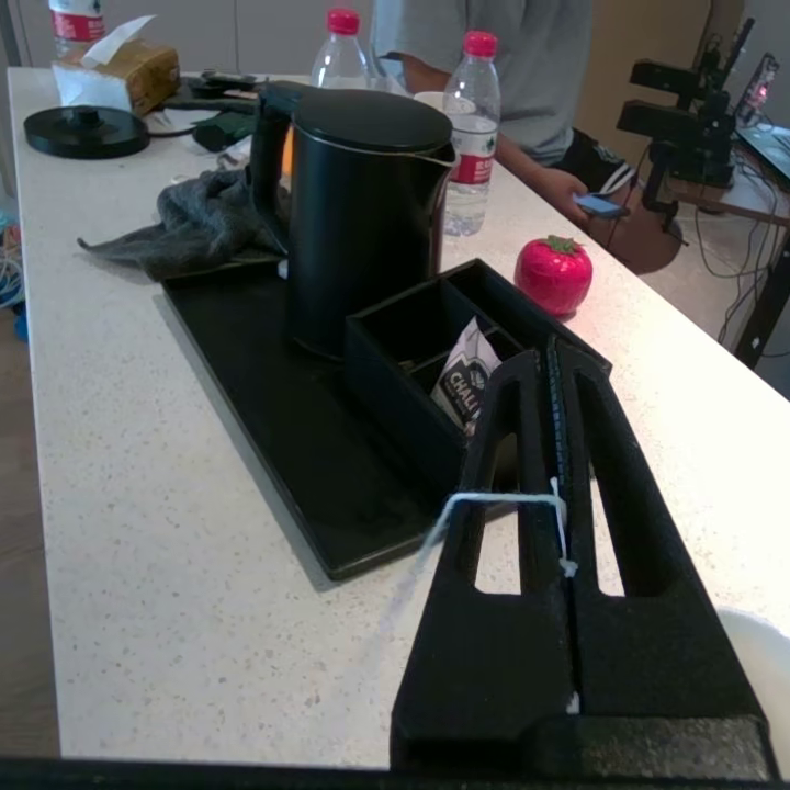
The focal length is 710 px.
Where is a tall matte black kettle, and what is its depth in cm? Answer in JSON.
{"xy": [363, 221], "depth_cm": 52.4}
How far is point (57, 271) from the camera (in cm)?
63.4
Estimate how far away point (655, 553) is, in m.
0.09
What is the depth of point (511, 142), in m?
1.38
